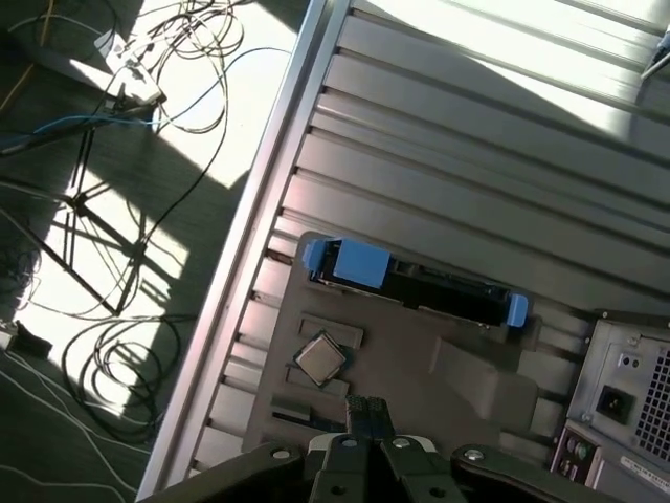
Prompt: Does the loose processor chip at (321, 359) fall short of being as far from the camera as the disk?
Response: No

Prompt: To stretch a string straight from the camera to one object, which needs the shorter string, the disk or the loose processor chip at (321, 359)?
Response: The disk

